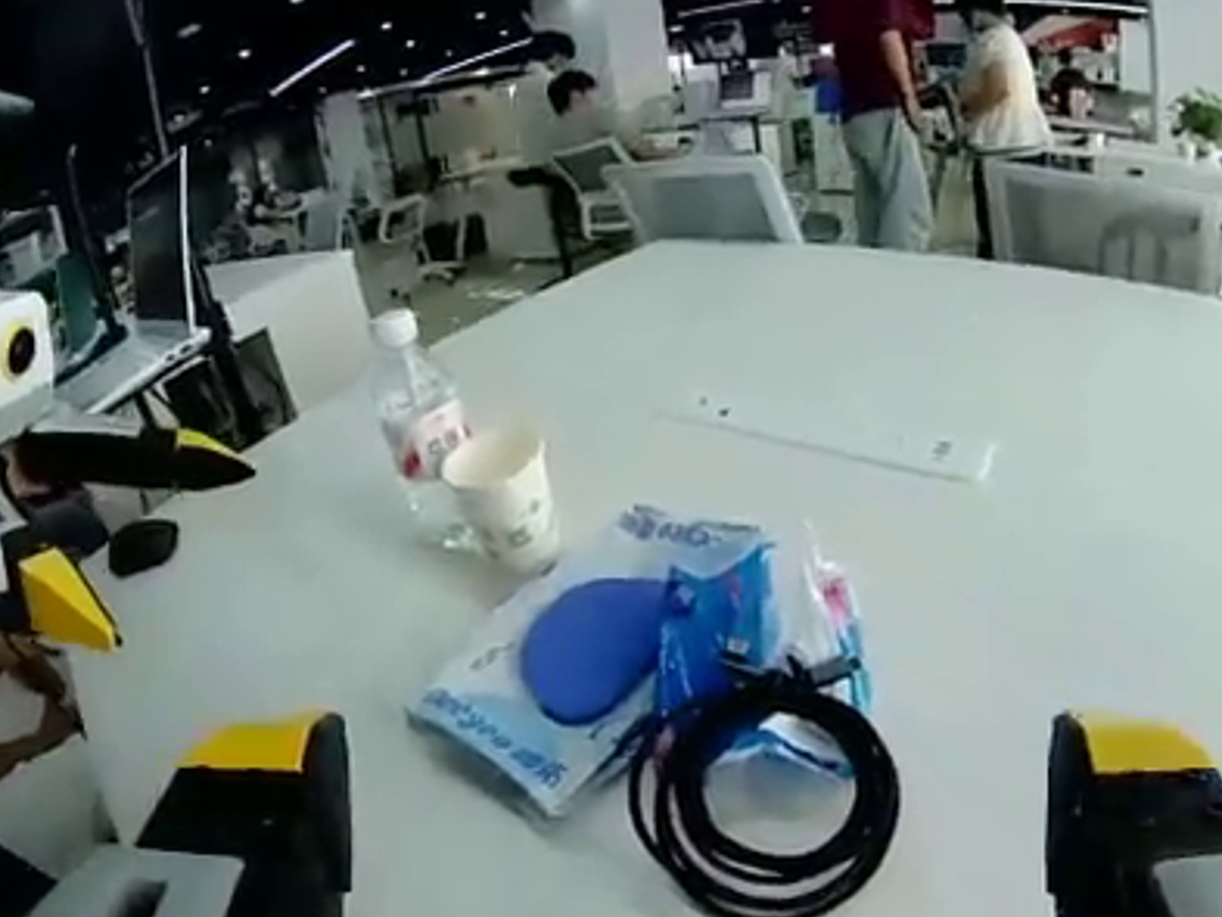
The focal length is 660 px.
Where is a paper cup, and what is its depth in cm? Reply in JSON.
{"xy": [499, 483], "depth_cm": 39.7}
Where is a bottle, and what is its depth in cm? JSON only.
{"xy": [424, 427], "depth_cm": 42.6}
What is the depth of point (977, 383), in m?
0.602
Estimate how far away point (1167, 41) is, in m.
3.411
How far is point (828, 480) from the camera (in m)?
0.499
